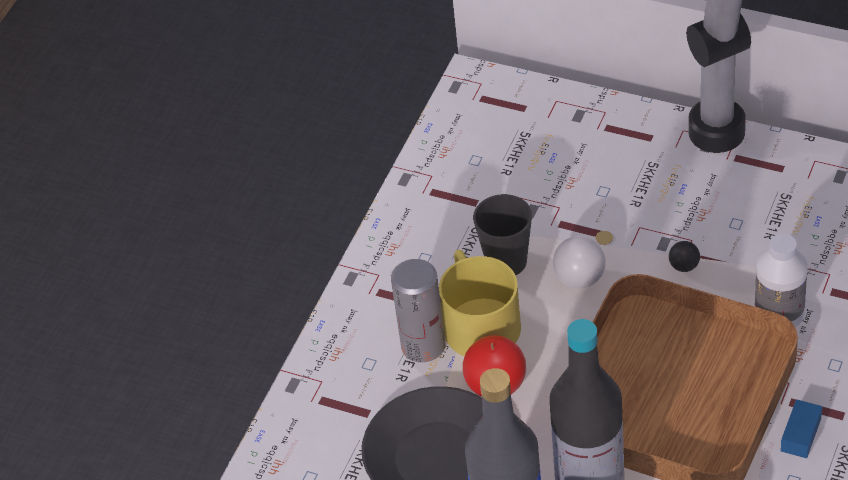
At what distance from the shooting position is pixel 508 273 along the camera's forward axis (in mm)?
2623

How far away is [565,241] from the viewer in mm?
2667

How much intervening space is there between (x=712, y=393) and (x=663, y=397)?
5.6 centimetres

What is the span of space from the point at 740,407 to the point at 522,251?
0.33 meters

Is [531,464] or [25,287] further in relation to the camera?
[25,287]

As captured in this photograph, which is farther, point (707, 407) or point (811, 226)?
point (811, 226)

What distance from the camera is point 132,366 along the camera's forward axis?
3.53 m

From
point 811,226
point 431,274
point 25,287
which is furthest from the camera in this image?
point 25,287

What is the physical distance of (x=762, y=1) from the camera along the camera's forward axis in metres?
3.94

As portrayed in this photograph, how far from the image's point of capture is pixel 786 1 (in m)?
3.94

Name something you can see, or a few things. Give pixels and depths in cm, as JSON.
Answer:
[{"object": "tray", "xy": [692, 376], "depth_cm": 258.7}, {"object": "mug", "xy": [478, 301], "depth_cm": 268.6}]

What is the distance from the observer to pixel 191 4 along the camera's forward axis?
4.06 meters

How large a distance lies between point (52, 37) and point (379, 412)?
169.1 cm

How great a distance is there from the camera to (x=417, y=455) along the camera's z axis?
254.6cm

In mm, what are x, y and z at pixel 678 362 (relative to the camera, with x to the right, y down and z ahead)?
(295, 142, 2602)

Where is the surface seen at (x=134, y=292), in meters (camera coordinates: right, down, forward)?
(-0.468, 0.085, 3.627)

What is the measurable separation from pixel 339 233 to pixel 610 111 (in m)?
0.89

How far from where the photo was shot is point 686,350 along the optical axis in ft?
8.57
